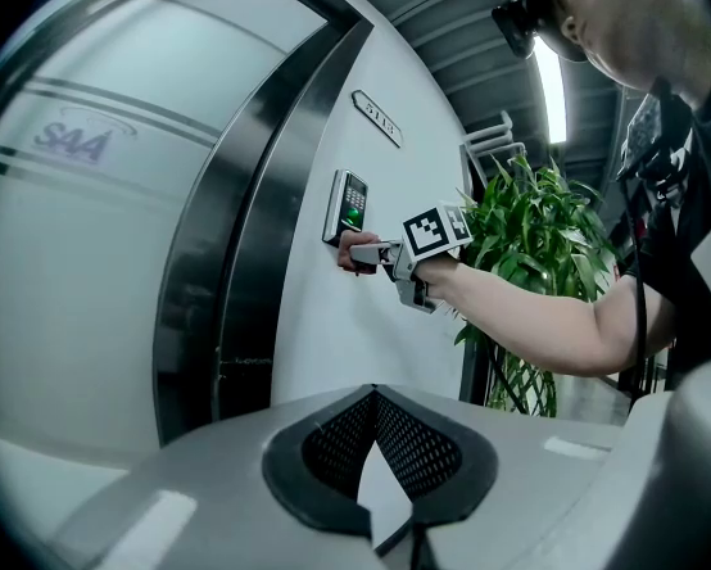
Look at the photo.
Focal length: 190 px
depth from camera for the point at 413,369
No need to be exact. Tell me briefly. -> The camera sees the point at 413,369 at a depth of 60 centimetres.
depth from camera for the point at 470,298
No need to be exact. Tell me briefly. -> The camera sees the point at 470,298 at a depth of 24 centimetres.
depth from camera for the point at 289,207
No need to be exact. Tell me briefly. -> The camera sees the point at 289,207 at a depth of 32 centimetres.
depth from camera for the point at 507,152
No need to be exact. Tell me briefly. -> The camera sees the point at 507,152 at a depth of 165 centimetres.
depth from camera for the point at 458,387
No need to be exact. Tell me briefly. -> The camera sees the point at 458,387 at a depth of 92 centimetres.
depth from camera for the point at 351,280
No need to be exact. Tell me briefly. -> The camera sees the point at 351,280 at a depth of 45 centimetres.
